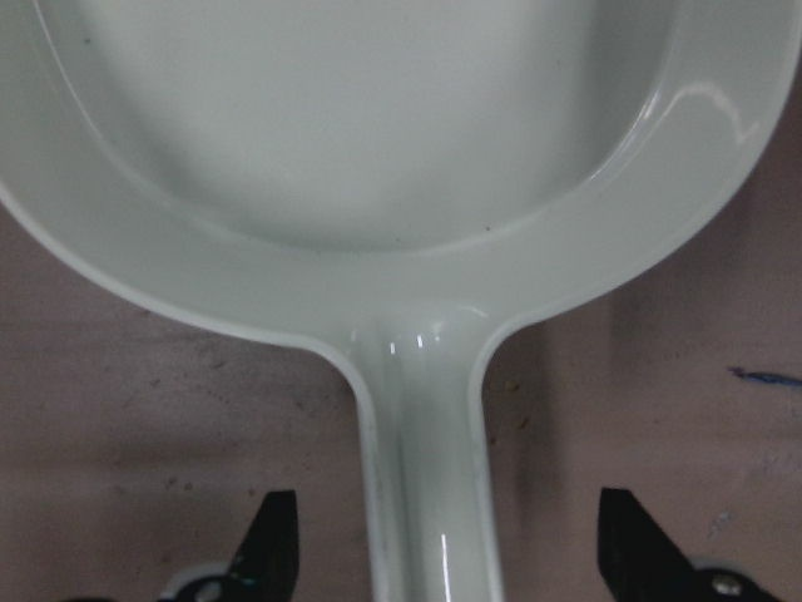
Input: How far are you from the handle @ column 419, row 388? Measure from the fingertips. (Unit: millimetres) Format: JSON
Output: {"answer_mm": 45}
